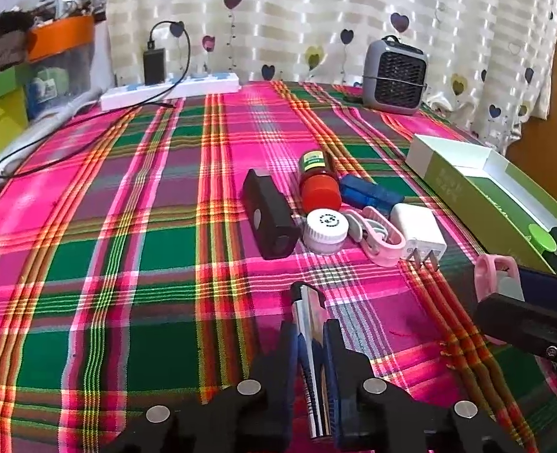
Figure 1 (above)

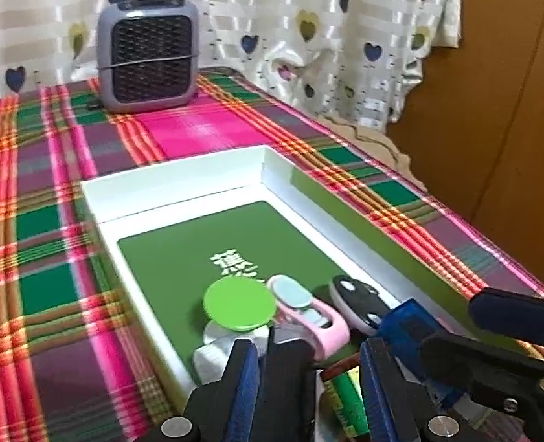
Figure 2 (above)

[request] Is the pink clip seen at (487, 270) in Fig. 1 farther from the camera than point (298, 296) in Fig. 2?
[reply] no
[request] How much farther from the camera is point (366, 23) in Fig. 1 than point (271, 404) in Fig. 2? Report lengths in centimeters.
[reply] 48.8 cm
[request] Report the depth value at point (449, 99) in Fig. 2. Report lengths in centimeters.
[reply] 94.3 cm
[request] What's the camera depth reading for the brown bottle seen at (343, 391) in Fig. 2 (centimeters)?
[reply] 13.8 cm
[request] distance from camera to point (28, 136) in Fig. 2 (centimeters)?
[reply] 36.5 cm
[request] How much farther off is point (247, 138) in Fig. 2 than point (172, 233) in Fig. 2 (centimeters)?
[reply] 14.5 cm
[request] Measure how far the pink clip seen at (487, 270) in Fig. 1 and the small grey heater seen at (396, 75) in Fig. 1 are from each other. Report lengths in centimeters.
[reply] 43.2 cm
